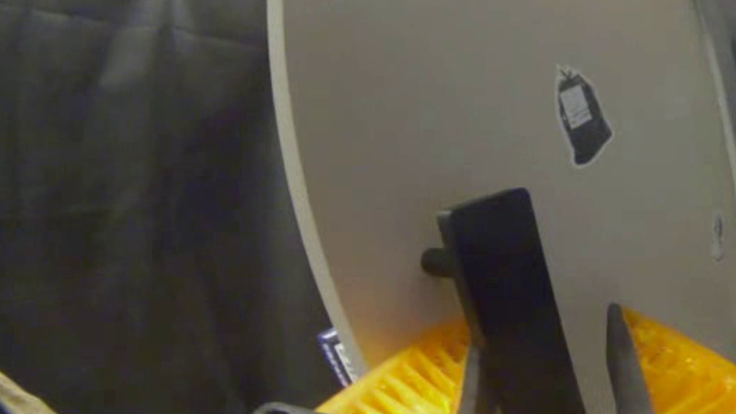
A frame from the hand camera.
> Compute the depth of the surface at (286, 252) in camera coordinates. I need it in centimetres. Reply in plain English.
Looks like 111.7 cm.
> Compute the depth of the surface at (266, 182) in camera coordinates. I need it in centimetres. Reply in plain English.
Looks like 110.0 cm.
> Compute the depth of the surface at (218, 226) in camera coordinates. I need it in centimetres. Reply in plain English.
Looks like 103.0 cm.
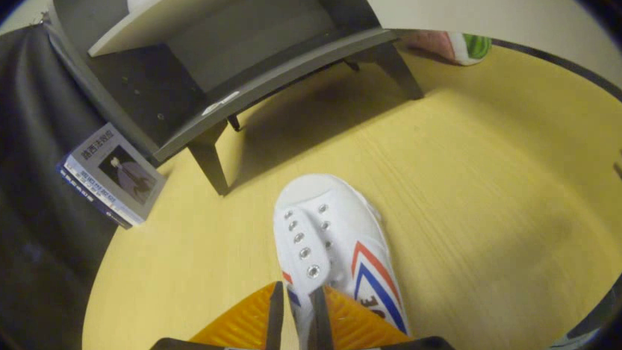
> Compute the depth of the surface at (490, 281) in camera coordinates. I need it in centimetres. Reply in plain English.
Looks like 12.6 cm.
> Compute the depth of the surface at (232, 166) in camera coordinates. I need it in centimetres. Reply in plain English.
Looks like 41.7 cm.
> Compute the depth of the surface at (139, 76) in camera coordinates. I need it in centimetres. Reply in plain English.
Looks like 27.3 cm.
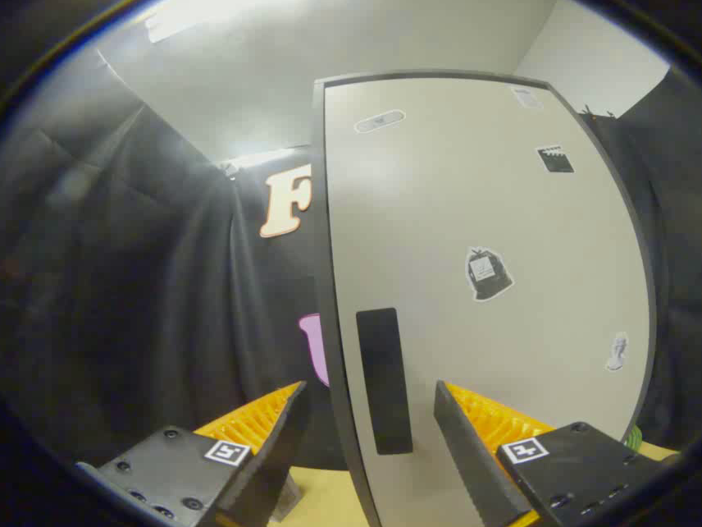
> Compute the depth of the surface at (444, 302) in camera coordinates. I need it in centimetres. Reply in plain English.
Looks like 20.6 cm.
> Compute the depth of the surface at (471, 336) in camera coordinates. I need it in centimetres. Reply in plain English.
Looks like 19.4 cm.
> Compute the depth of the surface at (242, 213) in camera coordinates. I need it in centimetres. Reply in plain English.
Looks like 97.4 cm.
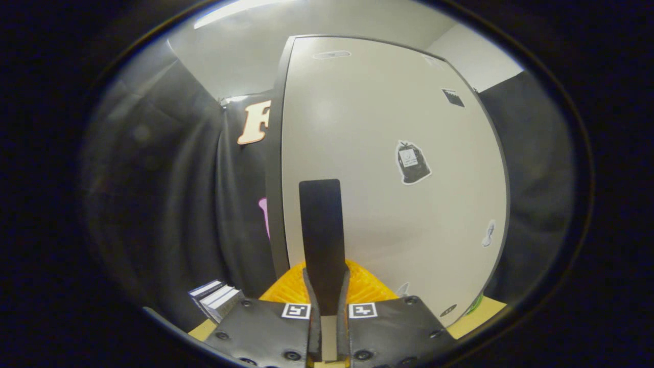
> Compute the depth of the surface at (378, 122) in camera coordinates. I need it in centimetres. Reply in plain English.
Looks like 16.5 cm.
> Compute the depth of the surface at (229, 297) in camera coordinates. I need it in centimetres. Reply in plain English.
Looks like 30.9 cm.
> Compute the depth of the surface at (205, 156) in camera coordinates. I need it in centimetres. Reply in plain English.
Looks like 64.1 cm.
